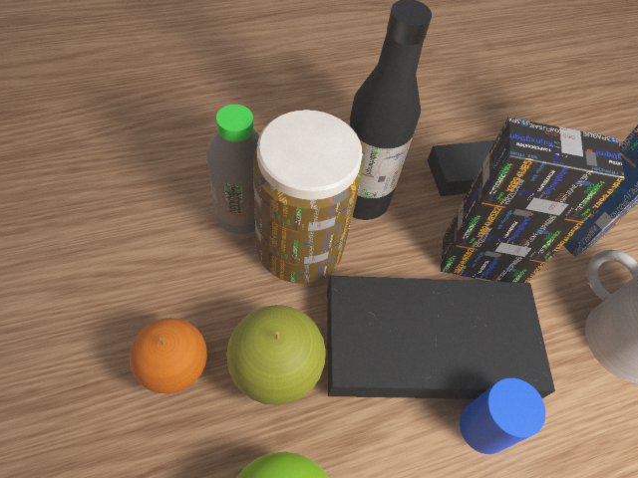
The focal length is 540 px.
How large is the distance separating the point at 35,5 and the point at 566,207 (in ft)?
2.258

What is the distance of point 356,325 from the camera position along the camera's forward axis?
474 mm

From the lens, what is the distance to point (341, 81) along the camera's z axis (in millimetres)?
677

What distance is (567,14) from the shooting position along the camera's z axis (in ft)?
2.595

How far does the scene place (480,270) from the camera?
1.735 ft

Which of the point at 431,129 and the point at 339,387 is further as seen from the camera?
the point at 431,129

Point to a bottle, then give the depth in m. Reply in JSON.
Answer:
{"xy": [233, 168], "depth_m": 0.463}

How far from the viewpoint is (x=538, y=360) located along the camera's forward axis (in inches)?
18.51

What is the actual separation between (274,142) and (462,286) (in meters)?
0.224

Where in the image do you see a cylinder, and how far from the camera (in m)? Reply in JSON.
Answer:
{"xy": [502, 416], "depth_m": 0.402}

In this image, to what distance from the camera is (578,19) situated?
2.582ft

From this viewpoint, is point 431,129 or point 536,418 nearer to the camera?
point 536,418

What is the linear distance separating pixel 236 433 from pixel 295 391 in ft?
0.238

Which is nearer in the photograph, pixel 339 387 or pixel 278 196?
pixel 278 196

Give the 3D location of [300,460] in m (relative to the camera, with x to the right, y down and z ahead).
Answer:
(-0.013, 0.159, 0.385)

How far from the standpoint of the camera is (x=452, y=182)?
1.885 ft

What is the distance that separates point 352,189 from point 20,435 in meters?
0.331

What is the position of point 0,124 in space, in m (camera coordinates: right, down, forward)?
(-0.351, -0.126, 0.596)

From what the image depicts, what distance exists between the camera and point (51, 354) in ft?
1.543
